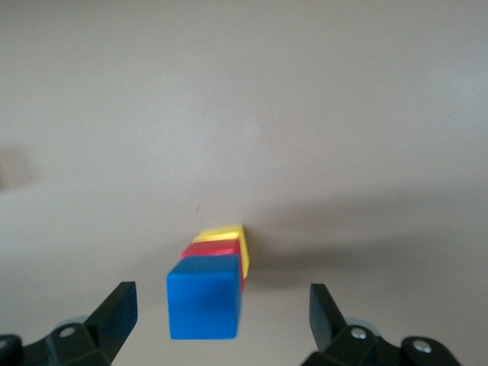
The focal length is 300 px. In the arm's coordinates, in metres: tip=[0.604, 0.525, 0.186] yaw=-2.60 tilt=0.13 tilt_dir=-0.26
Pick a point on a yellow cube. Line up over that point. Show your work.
Yellow cube: pixel (226, 235)
Spot straight below the gripper: (237, 263)
Offset right in the image ≈ -0.023 m
Offset up in the image ≈ 0.003 m
Image right, in the arm's axes = (cos(yaw), sin(yaw)) = (cos(-2.60), sin(-2.60)) = (-0.857, -0.516)
Image up, in the arm's axes = (-sin(yaw), cos(yaw)) = (0.516, -0.857)
Move = offset right × image right + offset up × image up = -0.023 × (-0.857, -0.516) + 0.003 × (0.516, -0.857) = (0.021, 0.009) m
Target = tip + move = (0.604, 0.525) + (0.021, 0.009) = (0.625, 0.534) m
Distance to move = √(0.021² + 0.009²) = 0.023 m
Already lined up (within 0.02 m)? 0.023 ≥ 0.02, so no
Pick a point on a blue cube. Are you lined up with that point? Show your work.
Blue cube: pixel (205, 306)
Spot straight below the gripper: (237, 263)
Offset right in the image ≈ -0.021 m
Offset up in the image ≈ -0.026 m
Image right, in the arm's axes = (cos(yaw), sin(yaw)) = (cos(-2.60), sin(-2.60)) = (-0.857, -0.516)
Image up, in the arm's axes = (-sin(yaw), cos(yaw)) = (0.516, -0.857)
Move = offset right × image right + offset up × image up = -0.021 × (-0.857, -0.516) + (-0.026) × (0.516, -0.857) = (0.005, 0.033) m
Target = tip + move = (0.604, 0.525) + (0.005, 0.033) = (0.609, 0.558) m
Distance to move = √(0.005² + 0.033²) = 0.033 m
Lined up (within 0.02 m)? 0.033 ≥ 0.02, so no
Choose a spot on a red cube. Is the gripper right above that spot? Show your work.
Red cube: pixel (215, 251)
Spot straight below the gripper: (237, 263)
Offset right in the image ≈ -0.023 m
Offset up in the image ≈ 0.001 m
Image right, in the arm's axes = (cos(yaw), sin(yaw)) = (cos(-2.60), sin(-2.60)) = (-0.857, -0.516)
Image up, in the arm's axes = (-sin(yaw), cos(yaw)) = (0.516, -0.857)
Move = offset right × image right + offset up × image up = -0.023 × (-0.857, -0.516) + 0.001 × (0.516, -0.857) = (0.020, 0.011) m
Target = tip + move = (0.604, 0.525) + (0.020, 0.011) = (0.624, 0.536) m
Distance to move = √(0.020² + 0.011²) = 0.023 m
Lined up (within 0.02 m)? 0.023 ≥ 0.02, so no
